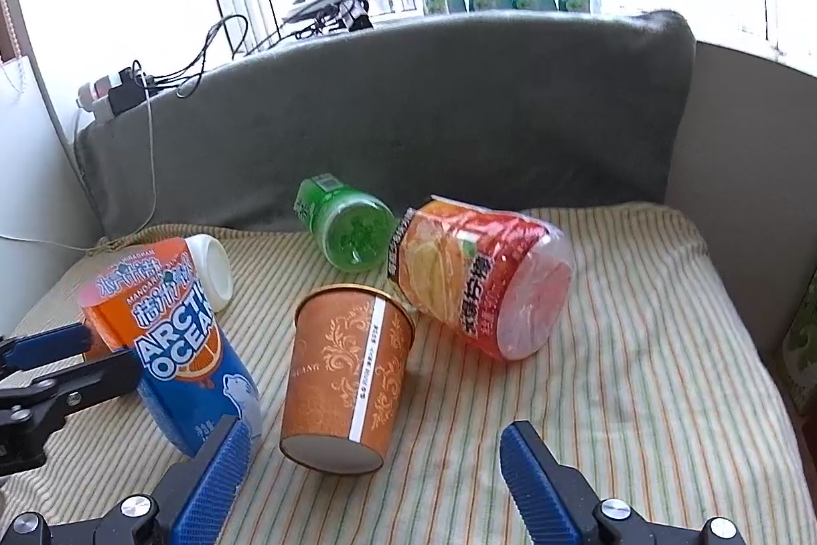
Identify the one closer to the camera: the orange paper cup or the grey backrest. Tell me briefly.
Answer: The orange paper cup is closer to the camera.
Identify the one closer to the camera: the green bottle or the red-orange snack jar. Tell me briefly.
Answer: The red-orange snack jar is closer to the camera.
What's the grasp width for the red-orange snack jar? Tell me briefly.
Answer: Maybe 2.9 inches.
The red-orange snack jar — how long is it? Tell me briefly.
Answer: Estimated 4.5 inches.
